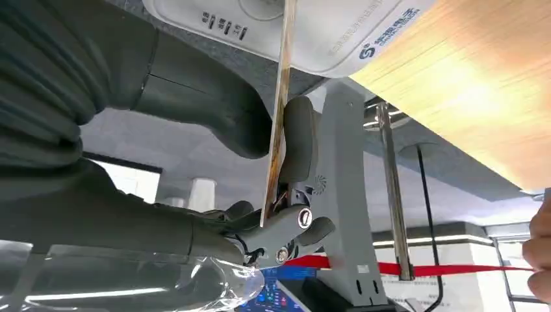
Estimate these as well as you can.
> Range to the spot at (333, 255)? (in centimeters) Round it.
111 centimeters.
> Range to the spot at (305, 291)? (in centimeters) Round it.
110 centimeters.
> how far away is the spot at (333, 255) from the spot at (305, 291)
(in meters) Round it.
0.18 meters.
